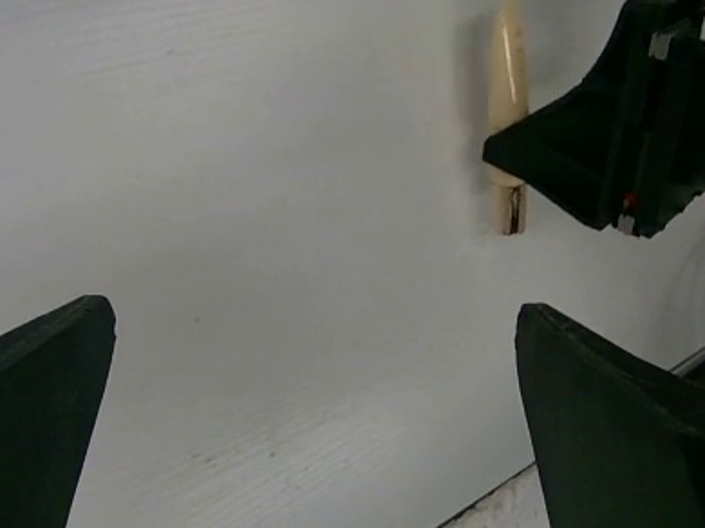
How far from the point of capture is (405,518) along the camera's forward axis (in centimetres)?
43.1

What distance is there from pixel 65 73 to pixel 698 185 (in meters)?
0.26

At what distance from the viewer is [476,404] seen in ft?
1.46

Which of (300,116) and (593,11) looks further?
(593,11)

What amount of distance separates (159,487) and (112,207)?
0.448 feet

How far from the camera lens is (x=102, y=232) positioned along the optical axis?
0.975 ft

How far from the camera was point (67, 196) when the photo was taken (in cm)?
28.7

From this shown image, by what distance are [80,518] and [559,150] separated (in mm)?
275

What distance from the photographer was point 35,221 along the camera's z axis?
0.28 meters

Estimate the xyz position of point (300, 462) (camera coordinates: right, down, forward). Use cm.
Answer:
(-2.8, 10.5, 38.0)

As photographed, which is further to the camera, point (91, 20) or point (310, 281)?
point (310, 281)

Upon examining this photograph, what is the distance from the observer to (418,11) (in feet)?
1.18

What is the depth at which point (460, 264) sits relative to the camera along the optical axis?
1.352 feet

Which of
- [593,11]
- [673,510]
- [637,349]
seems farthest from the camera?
[637,349]

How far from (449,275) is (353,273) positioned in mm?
66

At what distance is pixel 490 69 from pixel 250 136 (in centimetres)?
13.5

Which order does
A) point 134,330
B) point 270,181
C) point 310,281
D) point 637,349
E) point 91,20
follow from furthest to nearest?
point 637,349 > point 310,281 > point 270,181 > point 134,330 > point 91,20

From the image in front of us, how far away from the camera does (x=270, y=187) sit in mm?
336

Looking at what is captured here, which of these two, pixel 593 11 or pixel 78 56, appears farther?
pixel 593 11

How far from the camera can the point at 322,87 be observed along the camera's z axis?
340 mm

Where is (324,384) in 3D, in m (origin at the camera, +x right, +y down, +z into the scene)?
(-0.015, 0.063, 0.377)

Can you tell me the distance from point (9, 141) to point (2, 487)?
0.20m

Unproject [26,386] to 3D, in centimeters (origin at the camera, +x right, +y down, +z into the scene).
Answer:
(-5.1, 1.9, 10.9)
